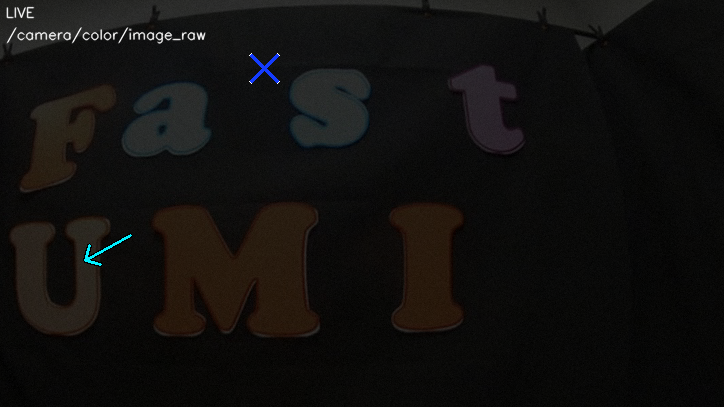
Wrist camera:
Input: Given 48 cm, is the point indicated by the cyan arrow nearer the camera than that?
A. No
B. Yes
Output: A
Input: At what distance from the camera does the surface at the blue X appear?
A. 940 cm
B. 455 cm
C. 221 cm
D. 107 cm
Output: D
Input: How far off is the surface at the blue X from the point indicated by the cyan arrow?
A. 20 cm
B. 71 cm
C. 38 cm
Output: B
